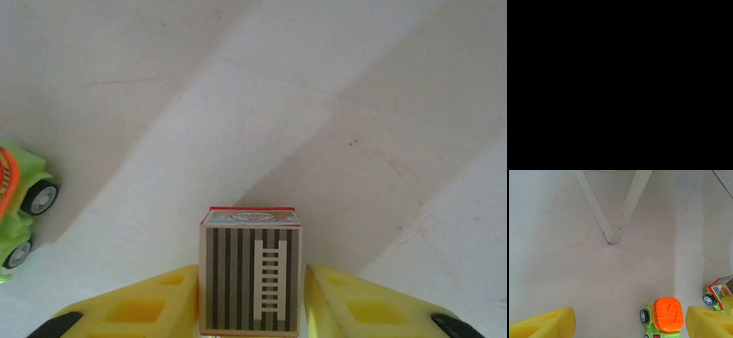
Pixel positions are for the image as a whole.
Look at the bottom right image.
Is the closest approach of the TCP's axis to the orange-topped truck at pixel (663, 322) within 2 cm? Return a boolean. False
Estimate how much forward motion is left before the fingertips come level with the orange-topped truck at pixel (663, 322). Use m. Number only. 0.026
